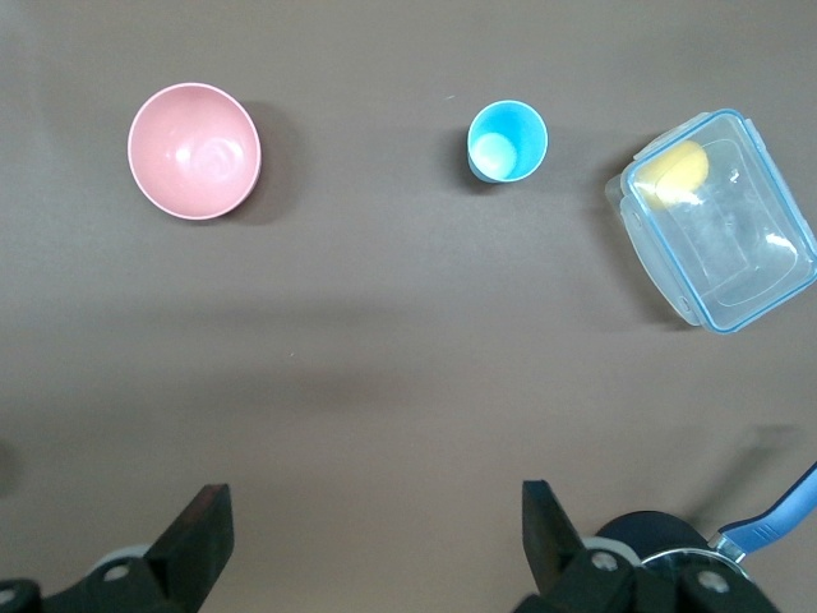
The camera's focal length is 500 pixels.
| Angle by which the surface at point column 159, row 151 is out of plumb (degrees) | 46 |
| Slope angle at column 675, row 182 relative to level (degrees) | 6 |
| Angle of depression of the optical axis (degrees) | 84 |
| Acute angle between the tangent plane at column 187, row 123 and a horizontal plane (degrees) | 38 |
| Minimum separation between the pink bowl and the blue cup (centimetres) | 21.7 |
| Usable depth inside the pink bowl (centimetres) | 3.7 |
